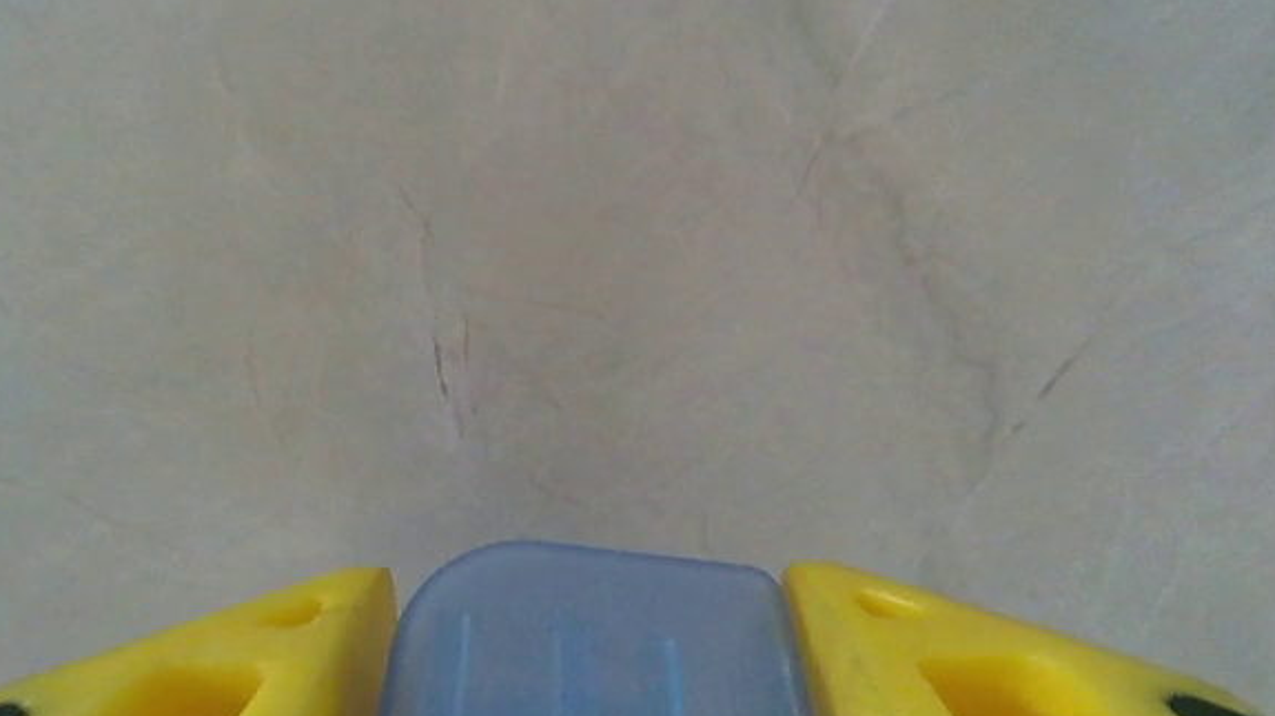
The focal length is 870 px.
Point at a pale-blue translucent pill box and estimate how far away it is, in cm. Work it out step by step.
Position in the image: (595, 672)
Endpoints: (386, 678), (806, 678)
Apparent size = 806 − 386 = 420 px
Actual size ≈ 3.8 cm
Depth = focal length × actual size / apparent size = 870 × 3.8 / 420 = 7.9 cm
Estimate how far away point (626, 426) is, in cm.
14.4
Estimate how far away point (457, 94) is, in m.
0.12
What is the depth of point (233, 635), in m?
0.07
